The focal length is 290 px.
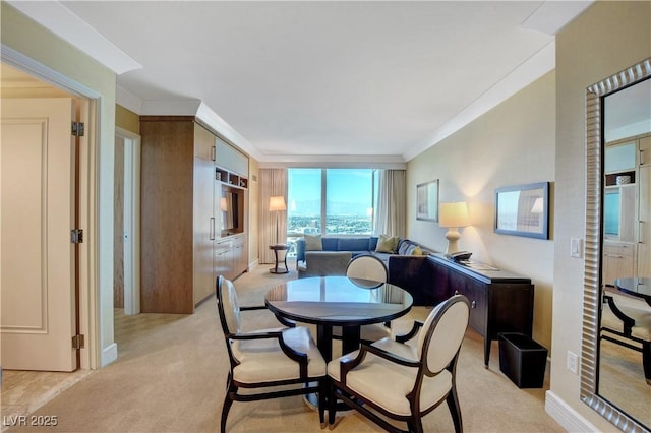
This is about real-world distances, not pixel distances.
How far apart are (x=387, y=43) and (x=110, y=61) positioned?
2.32 meters

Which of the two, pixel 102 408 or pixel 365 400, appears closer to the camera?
pixel 365 400

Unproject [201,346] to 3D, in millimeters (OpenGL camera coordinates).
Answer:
(-1225, -1286, -2850)

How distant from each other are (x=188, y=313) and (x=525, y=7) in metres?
4.39

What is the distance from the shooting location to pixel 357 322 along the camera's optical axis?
165 cm

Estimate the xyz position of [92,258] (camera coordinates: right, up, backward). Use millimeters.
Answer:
(-1897, -343, -2336)

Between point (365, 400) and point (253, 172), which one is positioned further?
point (253, 172)

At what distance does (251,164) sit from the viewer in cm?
649

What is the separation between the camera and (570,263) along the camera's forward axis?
5.74ft

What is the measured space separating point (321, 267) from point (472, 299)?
2334mm

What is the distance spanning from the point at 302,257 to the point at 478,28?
4.49m

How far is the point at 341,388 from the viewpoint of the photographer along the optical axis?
1.61 m

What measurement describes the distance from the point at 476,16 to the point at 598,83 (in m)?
0.86

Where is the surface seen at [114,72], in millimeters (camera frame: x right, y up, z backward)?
(-1892, 1290, -2576)

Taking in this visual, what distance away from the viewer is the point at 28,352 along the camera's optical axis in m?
2.32

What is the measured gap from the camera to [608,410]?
148 centimetres

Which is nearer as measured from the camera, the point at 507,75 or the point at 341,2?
the point at 341,2

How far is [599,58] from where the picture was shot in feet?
5.15

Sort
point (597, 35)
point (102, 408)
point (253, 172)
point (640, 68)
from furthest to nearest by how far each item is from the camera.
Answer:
point (253, 172), point (102, 408), point (597, 35), point (640, 68)

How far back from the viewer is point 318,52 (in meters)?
2.39

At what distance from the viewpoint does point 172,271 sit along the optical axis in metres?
3.69

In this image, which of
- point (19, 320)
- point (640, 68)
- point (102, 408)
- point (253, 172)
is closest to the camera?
point (640, 68)

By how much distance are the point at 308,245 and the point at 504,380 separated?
4.10 m
